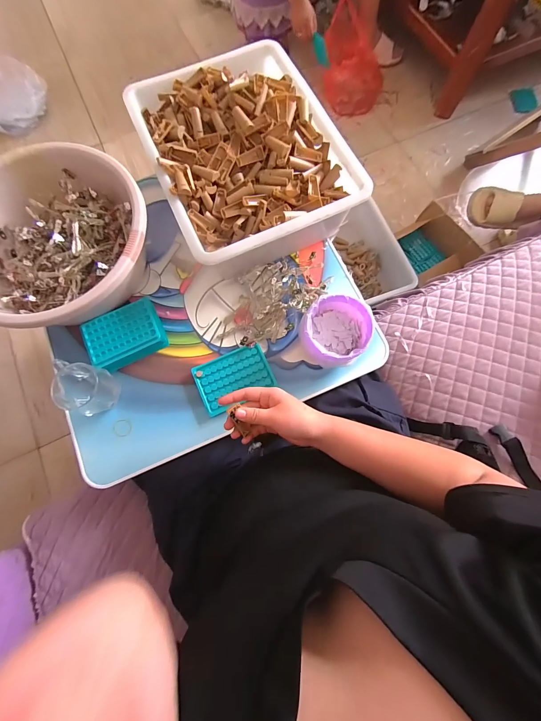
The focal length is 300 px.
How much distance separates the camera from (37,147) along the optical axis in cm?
52.5

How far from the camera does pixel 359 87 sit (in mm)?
1298

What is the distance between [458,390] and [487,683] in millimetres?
524

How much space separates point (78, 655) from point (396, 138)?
5.628 ft

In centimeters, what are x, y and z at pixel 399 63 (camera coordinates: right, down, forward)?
(60.6, -139.7, 140.2)

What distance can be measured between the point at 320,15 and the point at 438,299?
1.614m

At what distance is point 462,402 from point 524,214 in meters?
0.772

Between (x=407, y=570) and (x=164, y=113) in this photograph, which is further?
(x=164, y=113)

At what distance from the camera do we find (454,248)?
972 mm

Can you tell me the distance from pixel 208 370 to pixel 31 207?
438mm

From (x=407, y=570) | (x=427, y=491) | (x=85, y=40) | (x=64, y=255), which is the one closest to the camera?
(x=407, y=570)

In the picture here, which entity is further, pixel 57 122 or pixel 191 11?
pixel 191 11

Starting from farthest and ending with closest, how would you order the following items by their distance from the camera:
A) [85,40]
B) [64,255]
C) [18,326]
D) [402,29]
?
[85,40] > [402,29] > [64,255] > [18,326]

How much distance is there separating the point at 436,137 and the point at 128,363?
5.237 ft

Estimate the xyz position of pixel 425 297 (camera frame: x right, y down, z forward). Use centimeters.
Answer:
(34.9, -14.3, 67.1)

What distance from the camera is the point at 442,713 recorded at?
15.1cm

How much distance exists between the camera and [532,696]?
0.141 metres

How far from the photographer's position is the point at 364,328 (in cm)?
50.5

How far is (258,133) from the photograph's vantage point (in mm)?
525

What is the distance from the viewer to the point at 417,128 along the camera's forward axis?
131.7cm

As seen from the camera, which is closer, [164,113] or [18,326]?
[18,326]

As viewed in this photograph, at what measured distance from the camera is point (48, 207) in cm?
56.6

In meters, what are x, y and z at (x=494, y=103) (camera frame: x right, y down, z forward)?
(0.990, -1.133, 1.314)
